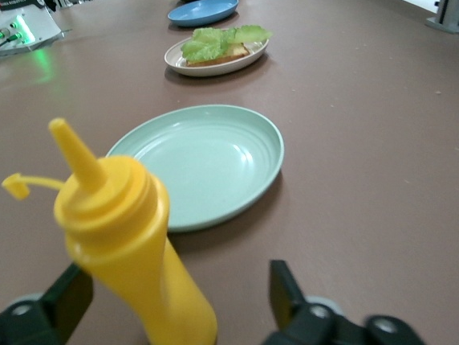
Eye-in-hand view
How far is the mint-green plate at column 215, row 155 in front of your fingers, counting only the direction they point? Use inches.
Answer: 7.7 inches.
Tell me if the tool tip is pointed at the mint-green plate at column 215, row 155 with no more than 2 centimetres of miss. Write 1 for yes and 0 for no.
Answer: 0
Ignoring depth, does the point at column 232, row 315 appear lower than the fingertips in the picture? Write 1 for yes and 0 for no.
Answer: 1.
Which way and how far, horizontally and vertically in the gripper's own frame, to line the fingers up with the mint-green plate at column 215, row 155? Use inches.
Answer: Right by 1.0 inches / up by 1.4 inches.
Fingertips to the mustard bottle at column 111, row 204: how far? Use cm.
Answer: About 7.6 centimetres.
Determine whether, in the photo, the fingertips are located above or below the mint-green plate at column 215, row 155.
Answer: Below.
